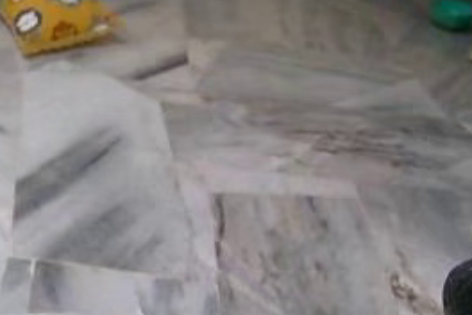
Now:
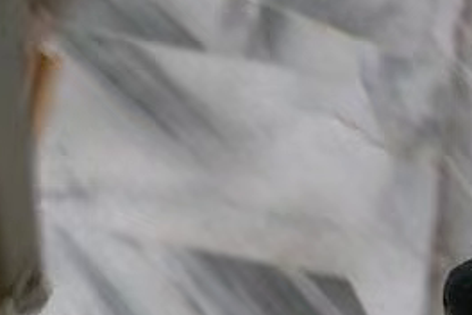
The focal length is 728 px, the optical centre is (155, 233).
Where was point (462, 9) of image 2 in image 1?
[216, 228]
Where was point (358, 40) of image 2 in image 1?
[131, 273]
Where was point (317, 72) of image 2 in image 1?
[98, 310]
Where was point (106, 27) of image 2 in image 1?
out of view
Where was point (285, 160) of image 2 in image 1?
out of view
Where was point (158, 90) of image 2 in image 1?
out of view
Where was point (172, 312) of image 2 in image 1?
out of view
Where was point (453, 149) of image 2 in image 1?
out of view
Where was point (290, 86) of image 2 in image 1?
out of view
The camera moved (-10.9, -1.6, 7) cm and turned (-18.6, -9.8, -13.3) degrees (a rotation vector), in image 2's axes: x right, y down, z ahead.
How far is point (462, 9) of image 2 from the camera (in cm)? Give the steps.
In image 1: (216, 228)
Lens distortion: small
With the camera's turn undone = (216, 228) rotated by (18.6, 9.8, 13.3) degrees = (380, 11)
Parallax in x = 380 − 462 = -82 px
Pixels from centre = 380 − 155 = 225 px
Depth = (focal length × move right − pixels from centre × move ahead) ÷ parallax = (728 × (-10.9) − 225 × 7) ÷ (-82) = (-7935.2 − 1575) ÷ (-82) = -9510.2 ÷ (-82) = 116.0 cm
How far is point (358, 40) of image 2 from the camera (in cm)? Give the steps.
In image 1: (131, 273)
Lens distortion: small
With the camera's turn undone = (131, 273) rotated by (18.6, 9.8, 13.3) degrees = (277, 41)
Parallax in x = 277 − 358 = -81 px
Pixels from centre = 277 − 155 = 122 px
Depth = (focal length × move right − pixels from centre × move ahead) ÷ parallax = (728 × (-10.9) − 122 × 7) ÷ (-81) = (-7935.2 − 854) ÷ (-81) = -8789.2 ÷ (-81) = 108.5 cm
